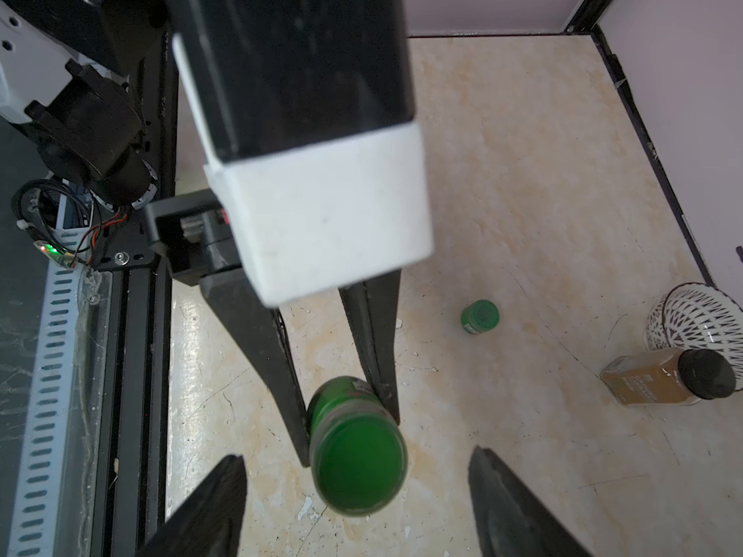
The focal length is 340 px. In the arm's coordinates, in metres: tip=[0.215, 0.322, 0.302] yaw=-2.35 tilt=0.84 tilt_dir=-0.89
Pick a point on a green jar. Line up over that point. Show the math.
Green jar: pixel (359, 449)
Where the gripper would land: (350, 462)
Gap right in the picture ≈ 0.003 m
Gap up in the picture ≈ 0.004 m
Picture right, in the arm's axes = (cos(yaw), sin(yaw)) = (cos(-2.35), sin(-2.35)) = (-0.703, -0.711)
Picture up, in the arm's axes = (-sin(yaw), cos(yaw)) = (0.711, -0.703)
Move = gap right × picture right + gap up × picture up = 0.003 × (-0.703, -0.711) + 0.004 × (0.711, -0.703) = (0.001, -0.005) m
Goal = tip + move = (0.215, 0.322) + (0.001, -0.005) = (0.216, 0.317) m
Length of the move = √(0.001² + (-0.005)²) = 0.005 m
Lined up to begin with (within 0.02 m)? 0.005 < 0.02, so yes
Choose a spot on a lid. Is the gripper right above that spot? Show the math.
Lid: pixel (705, 370)
Where the gripper would land: (350, 462)
Gap right in the picture ≈ 0.349 m
Gap up in the picture ≈ 0.055 m
Picture right, in the arm's axes = (cos(yaw), sin(yaw)) = (cos(-2.35), sin(-2.35)) = (-0.703, -0.711)
Picture up, in the arm's axes = (-sin(yaw), cos(yaw)) = (0.711, -0.703)
Move = gap right × picture right + gap up × picture up = 0.349 × (-0.703, -0.711) + 0.055 × (0.711, -0.703) = (-0.206, -0.287) m
Goal = tip + move = (0.215, 0.322) + (-0.206, -0.287) = (0.009, 0.035) m
Length of the move = √((-0.206)² + (-0.287)²) = 0.353 m
Lined up (within 0.02 m)? 0.353 ≥ 0.02, so no
